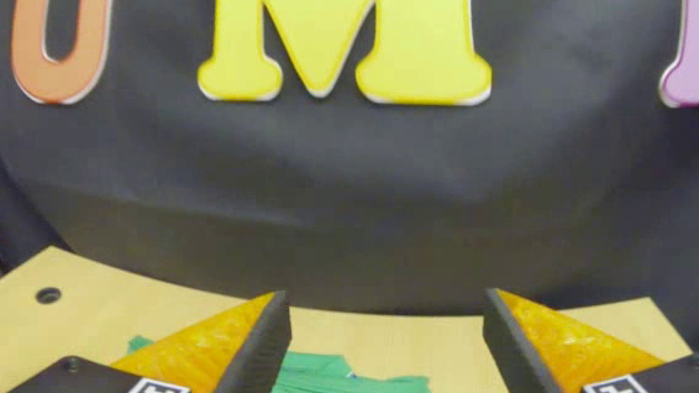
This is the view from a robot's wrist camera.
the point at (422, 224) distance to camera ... 18.5 in.
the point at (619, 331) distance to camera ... 17.7 in.
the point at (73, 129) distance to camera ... 19.1 in.
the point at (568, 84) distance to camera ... 14.3 in.
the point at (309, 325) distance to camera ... 21.2 in.
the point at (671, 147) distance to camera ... 14.6 in.
